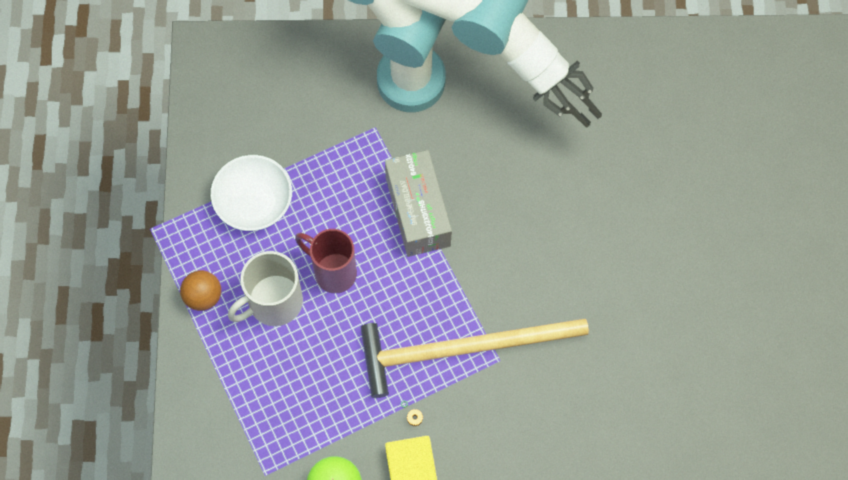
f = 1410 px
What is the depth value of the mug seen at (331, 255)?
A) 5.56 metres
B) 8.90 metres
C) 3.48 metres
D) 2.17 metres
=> D
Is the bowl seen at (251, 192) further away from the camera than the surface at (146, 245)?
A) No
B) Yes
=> A
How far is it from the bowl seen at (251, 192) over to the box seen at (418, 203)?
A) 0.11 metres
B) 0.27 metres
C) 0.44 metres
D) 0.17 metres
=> B
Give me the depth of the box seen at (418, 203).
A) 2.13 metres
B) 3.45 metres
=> A
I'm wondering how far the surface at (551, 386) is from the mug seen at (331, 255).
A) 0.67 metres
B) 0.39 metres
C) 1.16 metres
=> B
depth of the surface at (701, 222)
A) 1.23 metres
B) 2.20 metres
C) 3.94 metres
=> B
